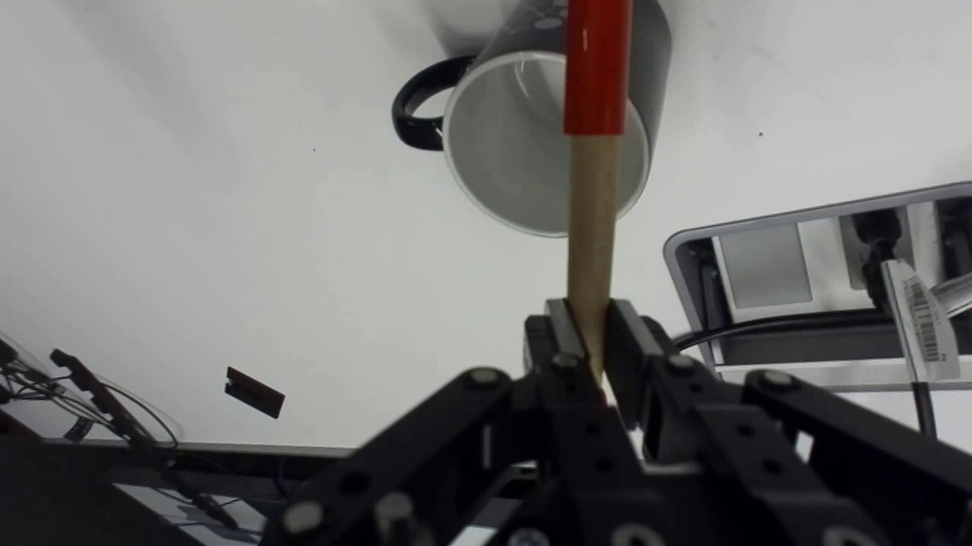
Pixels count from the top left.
If the gripper were lined up over the cup but meant to reach the white barcode tag at (x=926, y=334), which way should it shift in the image, left or right?
Right.

In the camera image, is it false that the white barcode tag at (x=926, y=334) isn't on the cup's left?
No.

If this image were a map with north pointing down, which of the white barcode tag at (x=926, y=334) or the cup would lie further north?
The white barcode tag.

